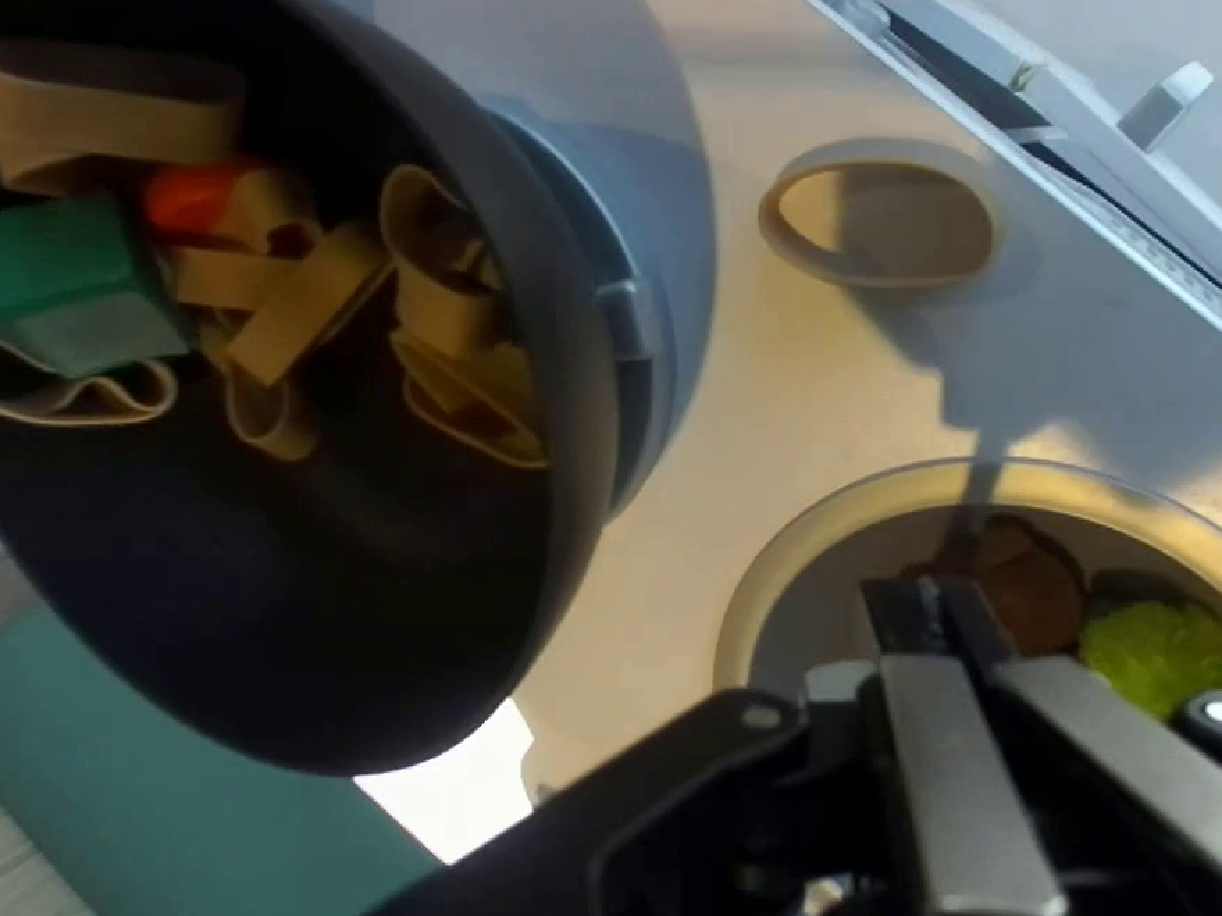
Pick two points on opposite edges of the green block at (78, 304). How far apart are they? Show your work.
Real size ≈ 3.9 cm
Edge pixels: (54, 200), (94, 373)
Apparent size = √((94 − 54)² + (373 − 200)²) = 178 px
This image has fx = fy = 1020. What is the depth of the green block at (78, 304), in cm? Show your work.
Depth = focal length × real size / apparent size = 1020 × 3.9 / 178 = 22.3 cm
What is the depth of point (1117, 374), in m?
0.222
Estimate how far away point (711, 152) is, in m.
0.238
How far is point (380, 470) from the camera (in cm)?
26.5
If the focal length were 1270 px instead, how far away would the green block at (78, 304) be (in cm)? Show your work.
Depth = focal length × real size / apparent size = 1270 × 3.9 / 178 = 27.8 cm
